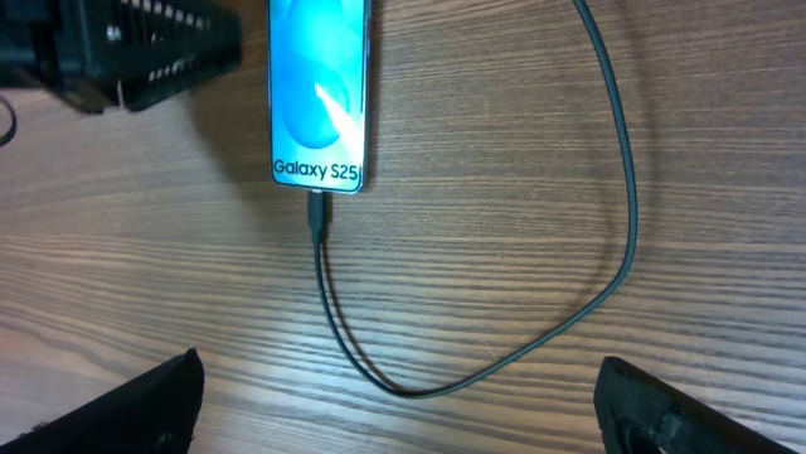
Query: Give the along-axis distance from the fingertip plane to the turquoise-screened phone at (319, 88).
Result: Around 0.186 metres.
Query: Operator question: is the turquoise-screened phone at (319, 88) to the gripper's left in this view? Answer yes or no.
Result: Yes.
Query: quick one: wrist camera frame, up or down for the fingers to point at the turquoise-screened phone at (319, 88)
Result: Up.
